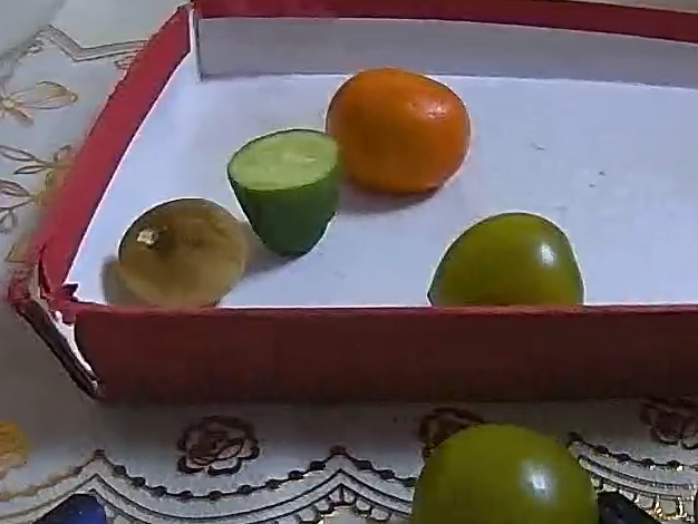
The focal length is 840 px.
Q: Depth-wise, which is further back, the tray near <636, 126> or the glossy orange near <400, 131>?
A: tray
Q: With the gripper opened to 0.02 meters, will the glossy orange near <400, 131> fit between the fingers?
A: no
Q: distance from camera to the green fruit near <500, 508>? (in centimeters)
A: 12.4
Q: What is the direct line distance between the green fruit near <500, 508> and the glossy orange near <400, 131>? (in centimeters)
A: 14.4
